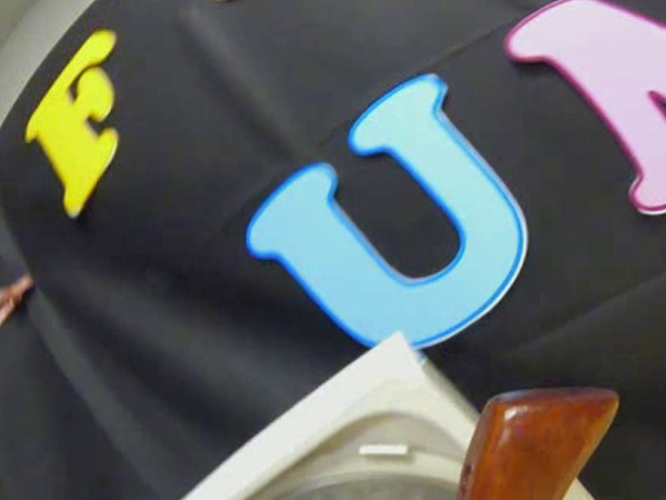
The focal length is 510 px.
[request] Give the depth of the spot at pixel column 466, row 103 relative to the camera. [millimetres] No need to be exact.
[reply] 531mm
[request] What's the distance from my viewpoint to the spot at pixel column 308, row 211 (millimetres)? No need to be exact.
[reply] 632mm
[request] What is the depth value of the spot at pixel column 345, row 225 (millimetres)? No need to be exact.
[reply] 613mm
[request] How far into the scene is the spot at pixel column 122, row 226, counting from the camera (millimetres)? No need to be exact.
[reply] 732mm
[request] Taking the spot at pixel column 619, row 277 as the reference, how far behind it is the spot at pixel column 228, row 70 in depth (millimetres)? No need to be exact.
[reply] 204mm
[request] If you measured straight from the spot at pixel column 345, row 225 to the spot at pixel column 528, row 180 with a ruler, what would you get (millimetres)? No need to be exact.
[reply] 226mm
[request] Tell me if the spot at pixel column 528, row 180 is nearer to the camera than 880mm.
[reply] yep
